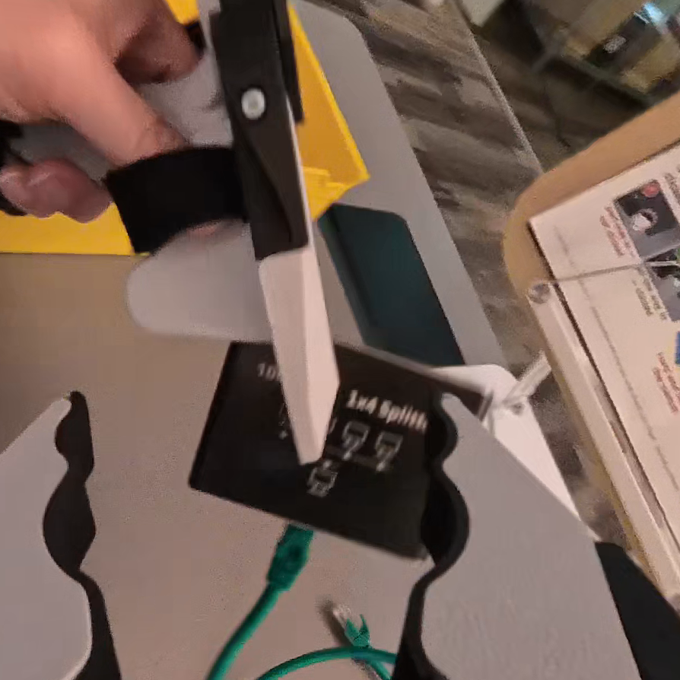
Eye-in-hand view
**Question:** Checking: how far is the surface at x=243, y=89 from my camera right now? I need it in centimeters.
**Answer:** 16.1

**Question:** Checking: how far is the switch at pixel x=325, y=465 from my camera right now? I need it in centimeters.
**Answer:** 19.4

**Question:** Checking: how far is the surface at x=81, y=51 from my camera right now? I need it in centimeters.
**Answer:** 16.3

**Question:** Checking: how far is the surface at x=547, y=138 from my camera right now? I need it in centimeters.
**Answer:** 337.5

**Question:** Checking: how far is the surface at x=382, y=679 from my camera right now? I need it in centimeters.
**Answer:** 34.8

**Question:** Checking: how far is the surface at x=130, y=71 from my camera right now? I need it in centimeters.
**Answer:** 19.7

